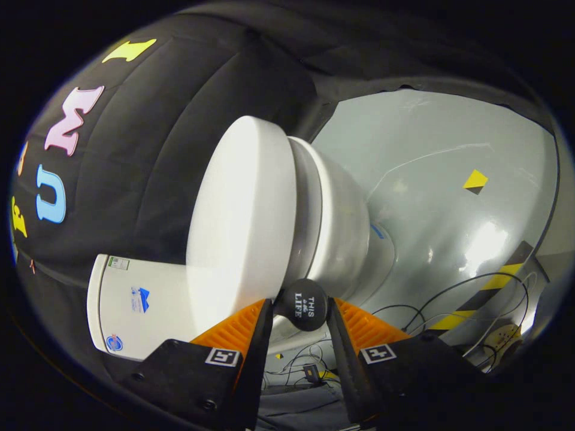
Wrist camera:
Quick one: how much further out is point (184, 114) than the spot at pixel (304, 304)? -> The extra depth of point (184, 114) over the spot at pixel (304, 304) is 41.1 centimeters.
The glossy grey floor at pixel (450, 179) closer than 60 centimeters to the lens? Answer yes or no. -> yes
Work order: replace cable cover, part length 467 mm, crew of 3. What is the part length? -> The part length is 467 mm.
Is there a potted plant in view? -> No, there is no potted plant in view.
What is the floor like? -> It is a shiny grey floor with some yellow and black markings.
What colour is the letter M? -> The letter M is pink.
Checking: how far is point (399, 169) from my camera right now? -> Point (399, 169) appears at a camera distance of 45.4 centimeters.
